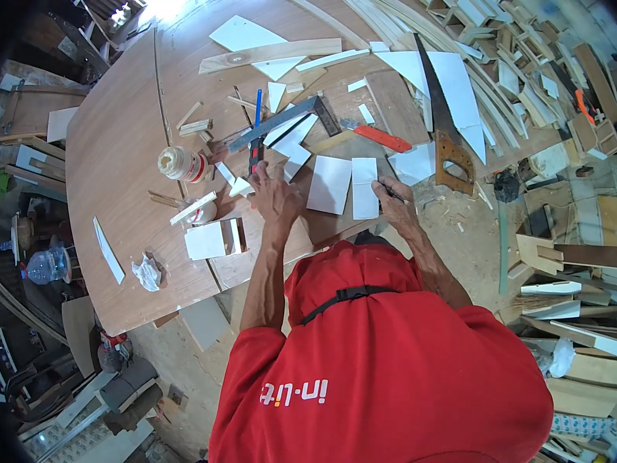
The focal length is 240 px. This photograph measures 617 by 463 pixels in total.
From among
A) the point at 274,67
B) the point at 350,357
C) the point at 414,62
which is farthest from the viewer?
the point at 274,67

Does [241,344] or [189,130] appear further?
[189,130]

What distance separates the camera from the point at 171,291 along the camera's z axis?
630 millimetres

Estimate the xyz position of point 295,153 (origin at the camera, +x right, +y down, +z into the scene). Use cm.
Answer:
(-3.2, -18.2, 53.2)

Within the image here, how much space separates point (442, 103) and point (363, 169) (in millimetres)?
301

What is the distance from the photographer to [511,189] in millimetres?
1095

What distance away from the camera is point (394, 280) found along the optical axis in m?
0.398

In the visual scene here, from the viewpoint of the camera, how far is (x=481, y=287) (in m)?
1.254

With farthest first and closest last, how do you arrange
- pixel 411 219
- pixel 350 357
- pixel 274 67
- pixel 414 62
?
pixel 274 67 → pixel 414 62 → pixel 411 219 → pixel 350 357

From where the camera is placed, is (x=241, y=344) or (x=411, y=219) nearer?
(x=241, y=344)

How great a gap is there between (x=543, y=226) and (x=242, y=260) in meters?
1.933

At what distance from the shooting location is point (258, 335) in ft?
1.141

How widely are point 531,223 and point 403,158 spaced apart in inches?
60.36

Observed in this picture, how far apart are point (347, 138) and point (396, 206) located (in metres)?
0.216

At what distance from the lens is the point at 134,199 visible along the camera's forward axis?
2.048 feet

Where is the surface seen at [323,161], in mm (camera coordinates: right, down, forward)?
(33, -159, 524)

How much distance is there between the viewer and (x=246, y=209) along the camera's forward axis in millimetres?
578

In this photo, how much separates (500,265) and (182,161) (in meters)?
1.756

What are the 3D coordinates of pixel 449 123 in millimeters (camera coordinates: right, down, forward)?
(344, -273, 467)

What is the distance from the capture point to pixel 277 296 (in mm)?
403

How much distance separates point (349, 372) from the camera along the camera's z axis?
18.9cm

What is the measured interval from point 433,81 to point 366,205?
384 mm

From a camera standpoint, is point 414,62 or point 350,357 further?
point 414,62
